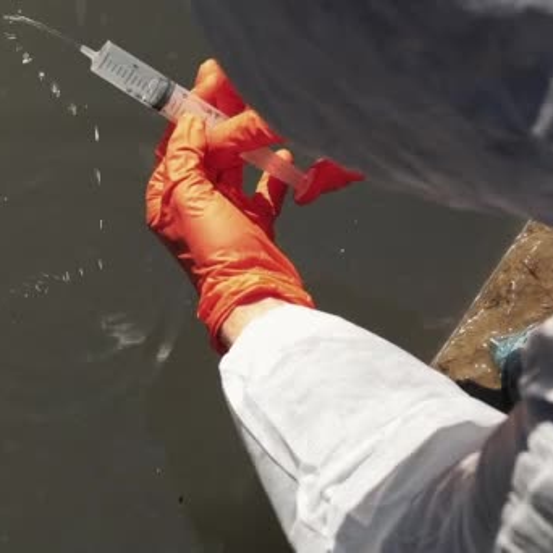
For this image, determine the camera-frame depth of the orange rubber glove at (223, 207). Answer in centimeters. 101.4 cm.
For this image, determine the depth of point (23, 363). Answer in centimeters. 115.8 cm.
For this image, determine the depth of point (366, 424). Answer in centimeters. 89.1 cm.
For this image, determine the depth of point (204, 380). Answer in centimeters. 116.7 cm.
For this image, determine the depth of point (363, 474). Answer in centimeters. 87.5 cm.
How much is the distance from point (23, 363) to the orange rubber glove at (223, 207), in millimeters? 228 mm.
